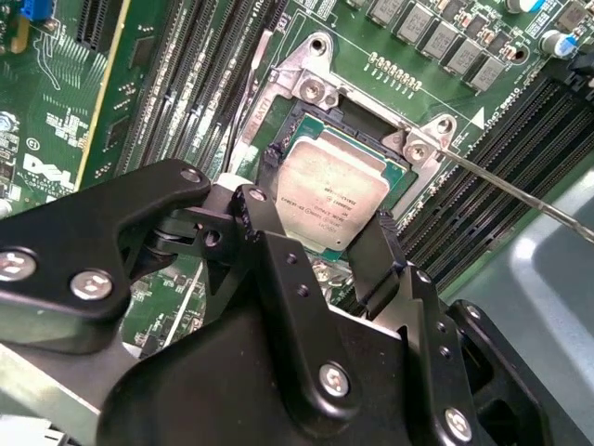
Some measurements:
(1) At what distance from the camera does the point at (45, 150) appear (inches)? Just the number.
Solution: 5.9
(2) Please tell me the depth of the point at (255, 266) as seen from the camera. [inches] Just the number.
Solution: 3.4
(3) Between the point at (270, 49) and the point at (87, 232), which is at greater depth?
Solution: point at (270, 49)
